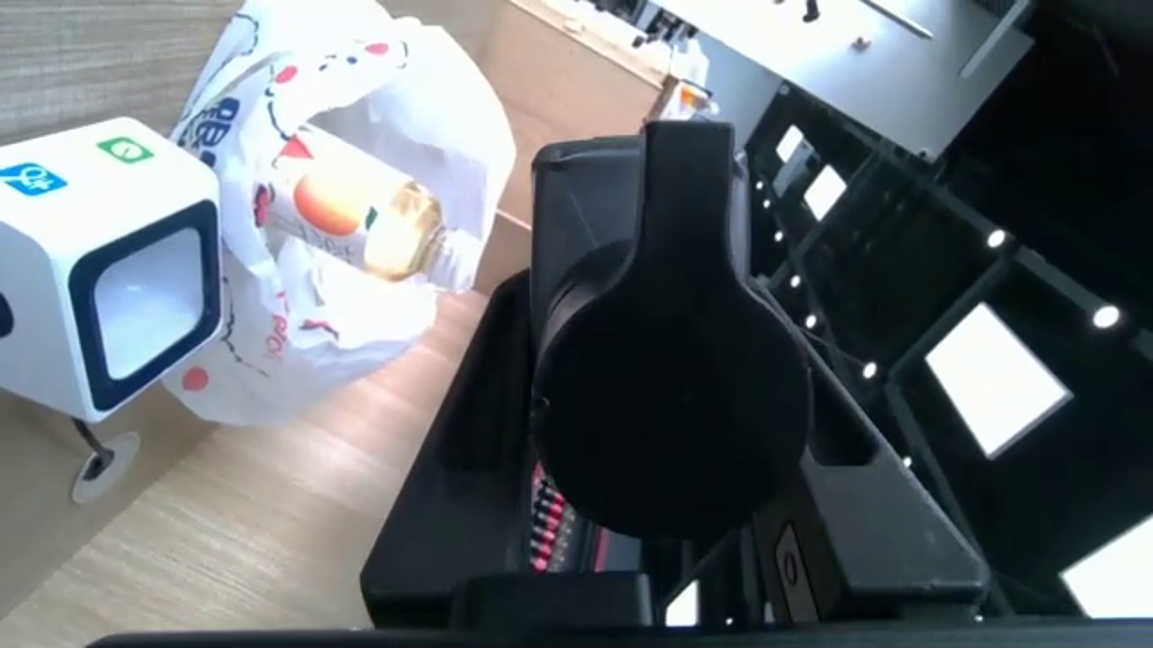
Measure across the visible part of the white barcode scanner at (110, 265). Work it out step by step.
True size ≈ 13.6 cm
Opposite edges: (110, 121), (110, 413)
Apparent size = 413 - 121 = 292 px
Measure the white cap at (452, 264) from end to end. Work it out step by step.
True size ≈ 3.7 cm
Opposite edges: (444, 289), (463, 233)
Apparent size = √((463 - 444)² + (289 - 233)²) = 59 px
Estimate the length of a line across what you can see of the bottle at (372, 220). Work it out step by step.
True size ≈ 6.1 cm
Opposite edges: (353, 263), (396, 172)
Apparent size = √((396 - 353)² + (263 - 172)²) = 101 px
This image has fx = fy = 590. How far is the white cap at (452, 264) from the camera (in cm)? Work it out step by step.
Distance from the camera = focal length · true size / apparent size = 590 · 3.7 / 59 = 37.0 cm
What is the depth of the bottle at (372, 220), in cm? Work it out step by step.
Distance from the camera = focal length · true size / apparent size = 590 · 6.1 / 101 = 35.6 cm
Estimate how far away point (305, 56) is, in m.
0.323
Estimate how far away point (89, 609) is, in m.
0.420
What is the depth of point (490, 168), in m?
0.520
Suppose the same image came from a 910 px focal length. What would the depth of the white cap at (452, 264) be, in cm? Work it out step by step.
Distance from the camera = focal length · true size / apparent size = 910 · 3.7 / 59 = 57.1 cm
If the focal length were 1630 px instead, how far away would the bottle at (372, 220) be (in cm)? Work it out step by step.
Distance from the camera = focal length · true size / apparent size = 1630 · 6.1 / 101 = 98.4 cm
